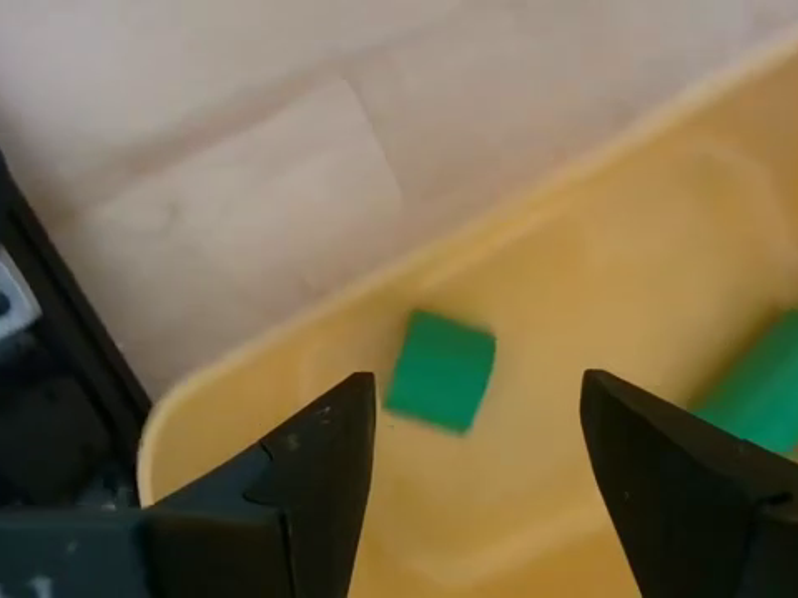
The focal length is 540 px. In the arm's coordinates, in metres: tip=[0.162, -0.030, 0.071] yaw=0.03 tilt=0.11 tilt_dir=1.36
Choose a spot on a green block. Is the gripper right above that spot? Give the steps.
Green block: pixel (444, 364)
Spot straight below the gripper: (449, 304)
Gap right in the image ≈ -0.001 m
Gap up in the image ≈ -0.016 m
Image right, in the arm's axes = (cos(yaw), sin(yaw)) = (cos(0.03), sin(0.03)) = (1.000, 0.030)
Image up, in the arm's axes = (-sin(yaw), cos(yaw)) = (-0.030, 1.000)
Move = gap right × image right + gap up × image up = -0.001 × (1.000, 0.030) + (-0.016) × (-0.030, 1.000) = (-0.001, -0.016) m
New position = tip + move = (0.162, -0.030) + (-0.001, -0.016) = (0.161, -0.046) m
Length of the move = √((-0.001)² + (-0.016)²) = 0.016 m
Lined up (within 0.02 m)? 0.016 < 0.02, so yes
